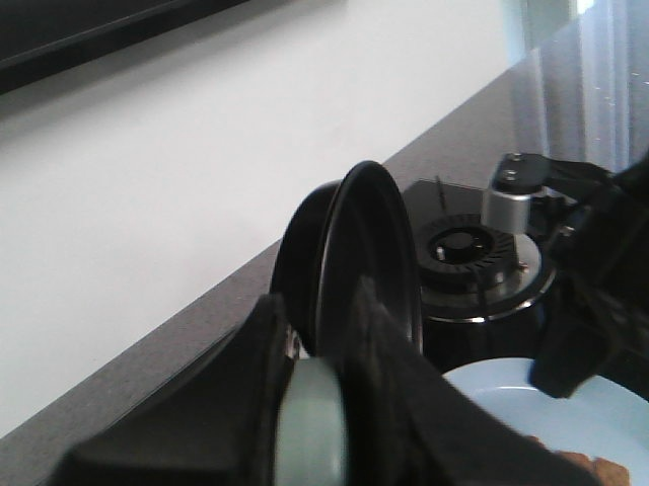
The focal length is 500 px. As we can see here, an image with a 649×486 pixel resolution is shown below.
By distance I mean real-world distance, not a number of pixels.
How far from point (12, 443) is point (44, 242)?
0.677ft

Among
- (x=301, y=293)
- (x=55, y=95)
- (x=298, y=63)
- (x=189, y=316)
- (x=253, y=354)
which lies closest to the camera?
(x=253, y=354)

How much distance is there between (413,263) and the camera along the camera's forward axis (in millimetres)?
288

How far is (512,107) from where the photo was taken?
900 mm

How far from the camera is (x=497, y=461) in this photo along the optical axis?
0.060 m

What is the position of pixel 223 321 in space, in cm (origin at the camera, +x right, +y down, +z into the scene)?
(-12.1, 12.0, 59.1)

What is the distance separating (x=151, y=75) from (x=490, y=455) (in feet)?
1.824

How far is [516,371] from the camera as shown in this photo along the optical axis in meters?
0.338

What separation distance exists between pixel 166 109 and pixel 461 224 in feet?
1.165

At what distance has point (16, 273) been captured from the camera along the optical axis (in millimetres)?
492

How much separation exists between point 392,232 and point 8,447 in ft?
1.558

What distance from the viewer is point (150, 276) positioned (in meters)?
0.592

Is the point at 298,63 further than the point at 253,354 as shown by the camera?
Yes

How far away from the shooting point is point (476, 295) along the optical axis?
48.2cm

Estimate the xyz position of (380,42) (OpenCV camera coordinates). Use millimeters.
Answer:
(87, -279, 779)

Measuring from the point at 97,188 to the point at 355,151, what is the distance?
0.397 meters

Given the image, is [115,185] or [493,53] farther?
[493,53]

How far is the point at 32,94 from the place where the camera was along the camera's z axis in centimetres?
47.0

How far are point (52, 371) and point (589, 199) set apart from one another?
539 millimetres

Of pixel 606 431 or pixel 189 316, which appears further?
pixel 189 316

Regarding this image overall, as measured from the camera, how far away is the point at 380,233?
27.4 cm

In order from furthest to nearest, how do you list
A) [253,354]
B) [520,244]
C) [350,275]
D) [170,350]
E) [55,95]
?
[170,350], [520,244], [55,95], [350,275], [253,354]

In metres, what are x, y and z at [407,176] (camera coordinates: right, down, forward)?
(0.128, -0.069, 0.779)
